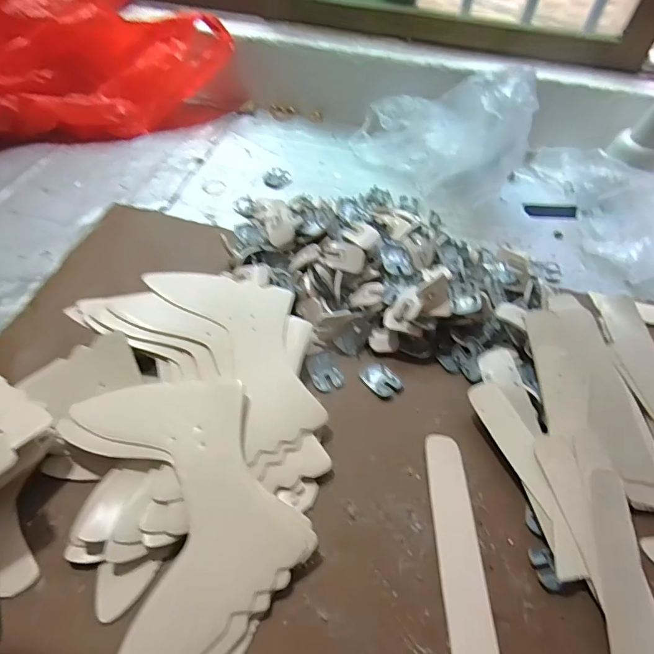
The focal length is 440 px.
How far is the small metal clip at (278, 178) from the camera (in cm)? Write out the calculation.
Edges: (262, 179), (292, 179)
Real size ≈ 4.3 cm
Size in pixels = 292 - 262 = 30 px
Depth = focal length · real size / size in pixels = 440 · 4.3 / 30 = 63.1 cm
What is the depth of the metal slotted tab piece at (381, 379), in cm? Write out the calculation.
Edges: (366, 366), (395, 395)
Real size ≈ 4.1 cm
Size in pixels = √((395 - 366)² + (395 - 366)²) = 41 px
Depth = focal length · real size / size in pixels = 440 · 4.1 / 41 = 44.0 cm
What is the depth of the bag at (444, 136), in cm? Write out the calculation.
Edges: (355, 155), (538, 104)
Real size ≈ 27.0 cm
Size in pixels = √((538 - 355)² + (155 - 104)²) = 190 px
Depth = focal length · real size / size in pixels = 440 · 27.0 / 190 = 62.5 cm
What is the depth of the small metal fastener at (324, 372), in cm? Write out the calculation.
Edges: (313, 354), (330, 392)
Real size ≈ 4.1 cm
Size in pixels = √((330 - 313)² + (392 - 354)²) = 42 px
Depth = focal length · real size / size in pixels = 440 · 4.1 / 42 = 43.0 cm
